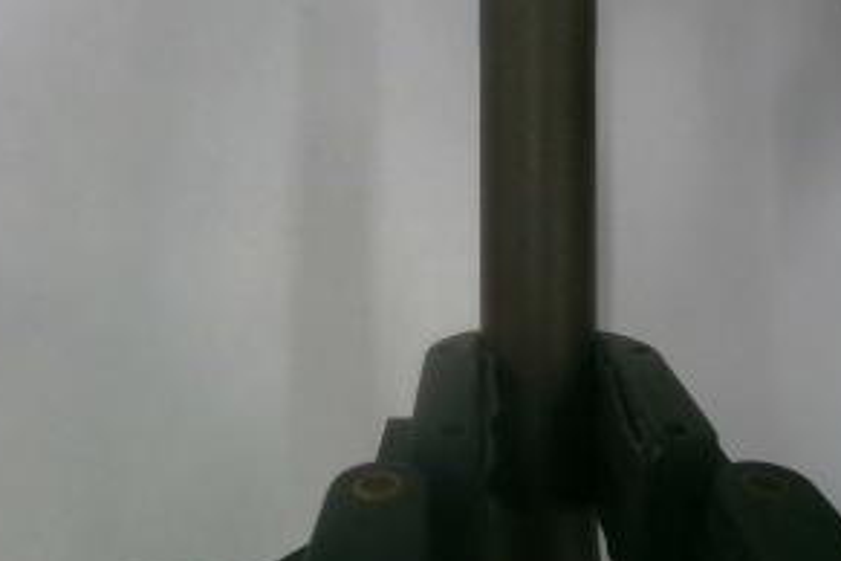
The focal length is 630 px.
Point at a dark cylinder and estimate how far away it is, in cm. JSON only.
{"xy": [538, 33], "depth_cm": 8.1}
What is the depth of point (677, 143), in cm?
18.0
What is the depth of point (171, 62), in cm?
17.7
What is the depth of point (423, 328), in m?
0.17
